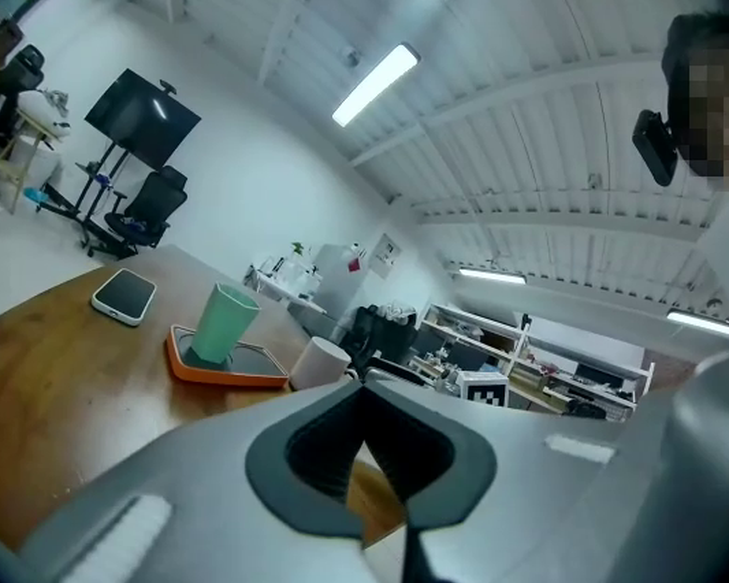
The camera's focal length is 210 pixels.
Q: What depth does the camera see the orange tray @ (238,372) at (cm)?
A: From the viewpoint of this photo, the orange tray @ (238,372) is 24.1 centimeters away.
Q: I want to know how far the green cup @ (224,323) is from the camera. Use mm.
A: The camera sees the green cup @ (224,323) at a depth of 223 millimeters.
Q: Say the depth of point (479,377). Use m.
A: In this image, the depth of point (479,377) is roughly 0.235 meters.
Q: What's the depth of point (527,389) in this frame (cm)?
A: The range from the camera to point (527,389) is 230.6 centimeters.
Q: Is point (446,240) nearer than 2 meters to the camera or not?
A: no
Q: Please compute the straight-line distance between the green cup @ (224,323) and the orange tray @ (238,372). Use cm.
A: Taking depth into account, the green cup @ (224,323) and the orange tray @ (238,372) are 7.2 centimeters apart.
